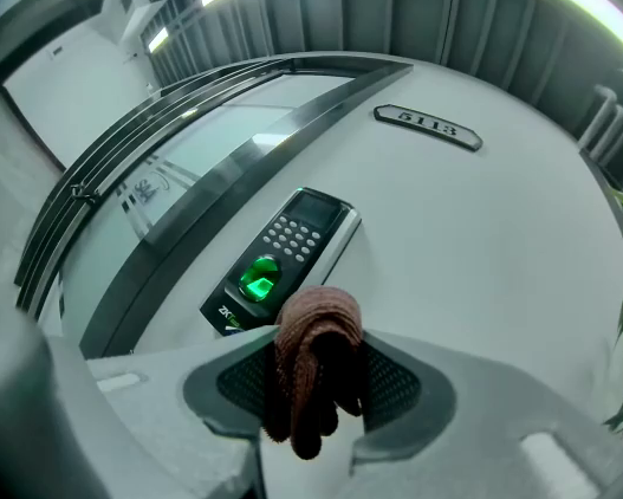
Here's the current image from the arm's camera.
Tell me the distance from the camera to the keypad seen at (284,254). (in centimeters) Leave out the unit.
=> 17.1
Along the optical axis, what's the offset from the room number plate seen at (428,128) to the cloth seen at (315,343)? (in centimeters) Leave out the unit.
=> -22.7
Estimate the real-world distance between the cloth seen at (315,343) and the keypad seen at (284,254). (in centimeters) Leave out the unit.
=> 10.6
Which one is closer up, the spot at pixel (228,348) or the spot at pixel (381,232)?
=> spot at pixel (228,348)
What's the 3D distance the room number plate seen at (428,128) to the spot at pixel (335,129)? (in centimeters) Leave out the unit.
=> 21.5
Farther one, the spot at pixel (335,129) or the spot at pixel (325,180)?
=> spot at pixel (335,129)
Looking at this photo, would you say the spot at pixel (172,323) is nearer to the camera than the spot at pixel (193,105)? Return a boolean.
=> true
